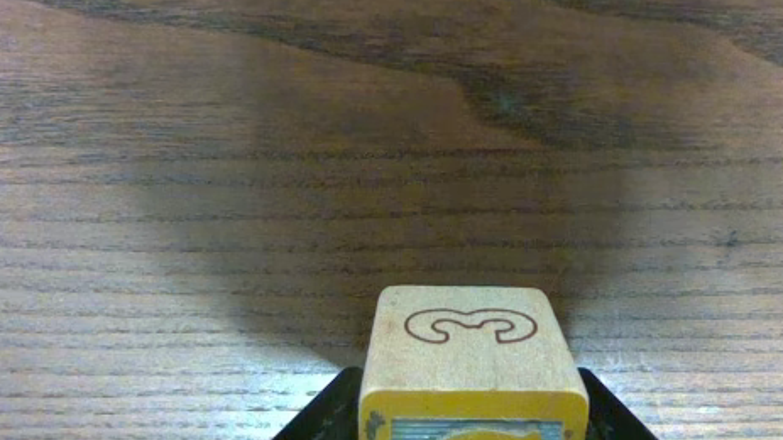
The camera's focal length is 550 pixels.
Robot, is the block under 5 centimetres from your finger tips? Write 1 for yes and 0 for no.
1
